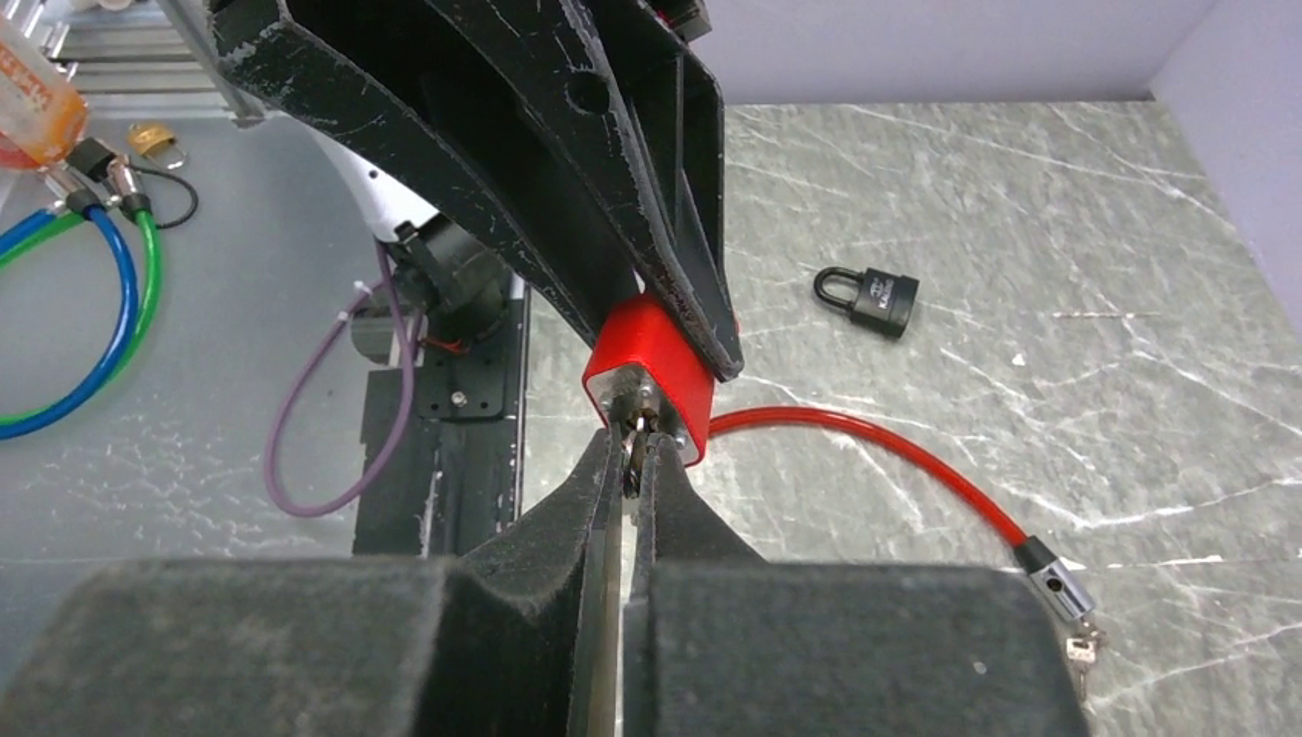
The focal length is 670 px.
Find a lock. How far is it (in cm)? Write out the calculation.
Location: (879, 310)
Opposite edges: (814, 284), (911, 309)
Apparent size = sqrt((911 - 814)^2 + (309 - 284)^2) = 100 px
True size: about 8.7 cm
Depth = focal length * true size / apparent size = 670 * 8.7 / 100 = 58.3 cm
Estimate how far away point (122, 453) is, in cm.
52.5
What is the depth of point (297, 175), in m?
0.659
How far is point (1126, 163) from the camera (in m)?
0.704
